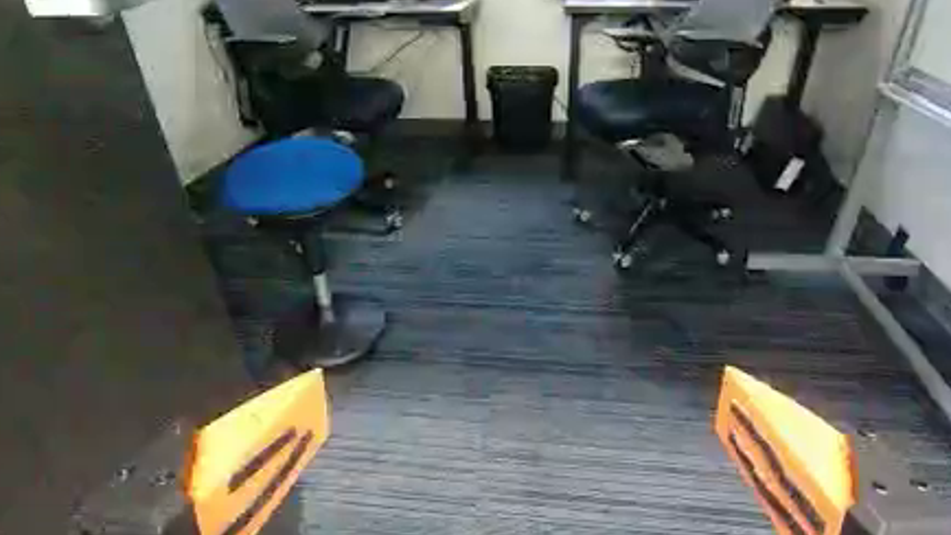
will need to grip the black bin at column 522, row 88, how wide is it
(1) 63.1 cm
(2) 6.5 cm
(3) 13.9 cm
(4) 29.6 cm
(4)
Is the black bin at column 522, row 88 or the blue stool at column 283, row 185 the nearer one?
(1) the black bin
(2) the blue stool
(2)
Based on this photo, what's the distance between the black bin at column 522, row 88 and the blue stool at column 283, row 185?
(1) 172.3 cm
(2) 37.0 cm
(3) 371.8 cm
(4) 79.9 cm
(1)
